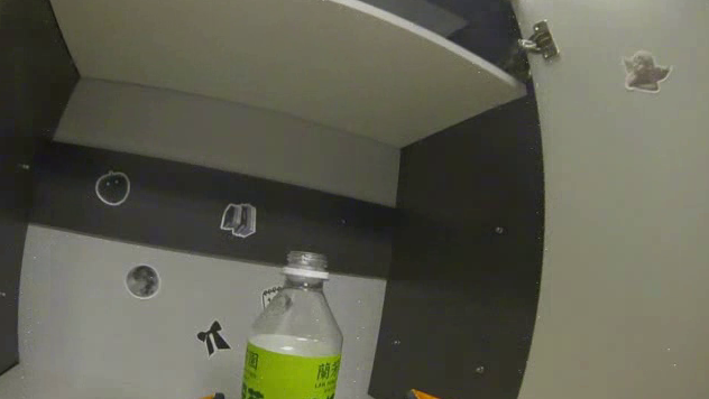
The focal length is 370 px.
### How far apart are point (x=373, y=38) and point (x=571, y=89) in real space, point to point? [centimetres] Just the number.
18.4

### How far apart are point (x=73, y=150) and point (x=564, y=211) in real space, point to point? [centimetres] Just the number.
49.5

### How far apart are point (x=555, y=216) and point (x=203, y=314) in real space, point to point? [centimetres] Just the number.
37.8

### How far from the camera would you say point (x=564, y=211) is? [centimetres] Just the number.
25.4

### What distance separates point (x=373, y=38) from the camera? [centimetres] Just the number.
29.6

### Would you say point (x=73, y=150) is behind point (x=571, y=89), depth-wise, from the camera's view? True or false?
true

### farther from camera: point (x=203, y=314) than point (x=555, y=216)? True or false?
true

